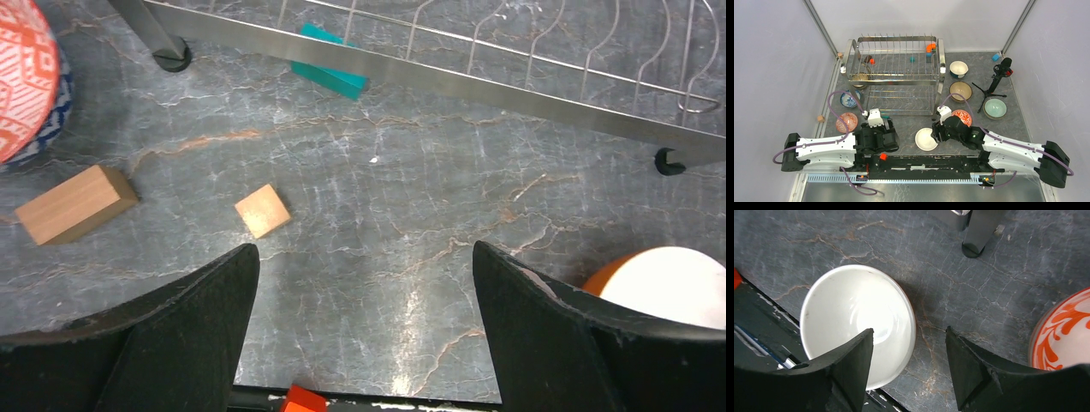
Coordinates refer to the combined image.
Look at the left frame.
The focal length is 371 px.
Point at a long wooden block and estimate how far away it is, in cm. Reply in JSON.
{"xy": [75, 204], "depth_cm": 20.9}
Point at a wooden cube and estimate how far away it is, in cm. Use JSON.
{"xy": [263, 210], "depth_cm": 22.3}
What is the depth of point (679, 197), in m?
0.295
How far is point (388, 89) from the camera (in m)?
0.265
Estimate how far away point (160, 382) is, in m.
0.079
